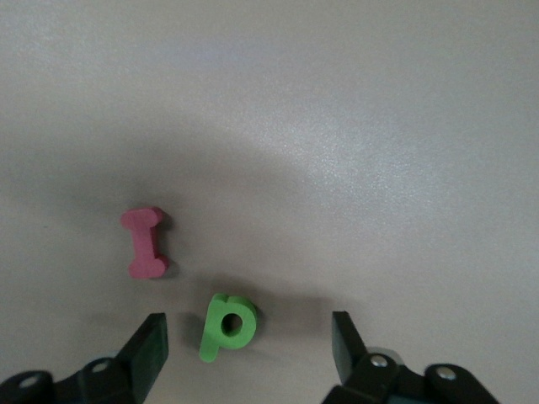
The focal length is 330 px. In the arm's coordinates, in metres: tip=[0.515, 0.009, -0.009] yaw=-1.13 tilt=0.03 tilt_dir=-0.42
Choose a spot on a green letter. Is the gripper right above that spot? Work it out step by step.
Green letter: at (225, 325)
Spot straight below the gripper: (249, 321)
Offset right in the picture: about -0.012 m
Offset up in the picture: about 0.000 m
Picture right, in the arm's axes = (cos(yaw), sin(yaw)) = (cos(-1.13), sin(-1.13)) = (0.427, -0.904)
Picture up, in the arm's axes = (-sin(yaw), cos(yaw)) = (0.904, 0.427)
Move = offset right * picture right + offset up * picture up = -0.012 * (0.427, -0.904) + 0.000 * (0.904, 0.427) = (-0.005, 0.011) m
New position = tip + move = (0.515, 0.009) + (-0.005, 0.011) = (0.510, 0.020) m
Length of the move = sqrt((-0.005)^2 + 0.011^2) = 0.012 m
Lined up (within 0.02 m)? 0.012 < 0.02, so yes
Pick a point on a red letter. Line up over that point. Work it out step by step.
Red letter: at (146, 242)
Spot straight below the gripper: (249, 321)
Offset right in the picture: about -0.047 m
Offset up in the picture: about 0.044 m
Picture right, in the arm's axes = (cos(yaw), sin(yaw)) = (cos(-1.13), sin(-1.13)) = (0.427, -0.904)
Picture up, in the arm's axes = (-sin(yaw), cos(yaw)) = (0.904, 0.427)
Move = offset right * picture right + offset up * picture up = -0.047 * (0.427, -0.904) + 0.044 * (0.904, 0.427) = (0.020, 0.061) m
New position = tip + move = (0.515, 0.009) + (0.020, 0.061) = (0.535, 0.070) m
Length of the move = sqrt(0.020^2 + 0.061^2) = 0.064 m
Already lined up (within 0.02 m)? 0.064 >= 0.02, so no
